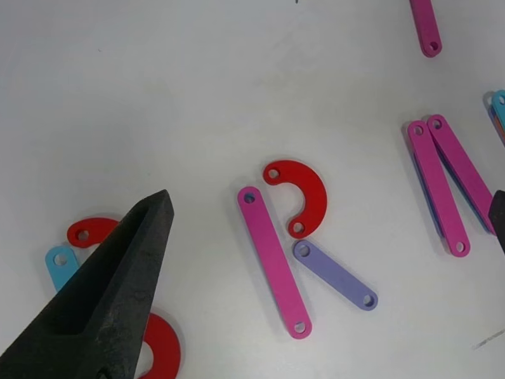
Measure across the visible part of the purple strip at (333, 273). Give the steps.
Actual size ~ 9.0 cm
Edges: (295, 243), (375, 307)
Size in pixels = sqrt((375 - 295)**2 + (307 - 243)**2) = 102 px
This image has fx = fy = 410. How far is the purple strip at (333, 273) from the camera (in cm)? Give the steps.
Distance from the camera = focal length * actual size / size in pixels = 410 * 9.0 / 102 = 36.2 cm
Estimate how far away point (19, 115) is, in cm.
32.0
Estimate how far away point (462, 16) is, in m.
0.406
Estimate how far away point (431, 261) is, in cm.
37.5
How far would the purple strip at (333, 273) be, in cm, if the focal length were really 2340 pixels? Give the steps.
Distance from the camera = focal length * actual size / size in pixels = 2340 * 9.0 / 102 = 206.5 cm
